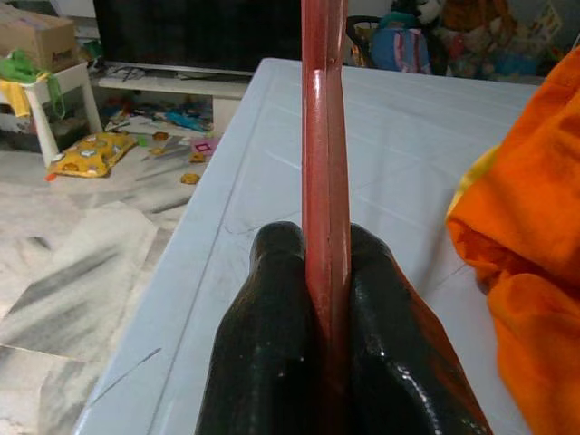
Query: Find the depth of point (528, 292).
Result: 205 mm.
Query: What's the distance to point (58, 254) from the camera position?
Result: 1259 mm.
Query: From where the camera sits, does point (439, 185) lie nearer than point (33, 240)? (yes/no)
Result: Yes.
Query: Determine whether point (138, 266) or point (88, 362) is closer to the camera.
Result: Point (88, 362).
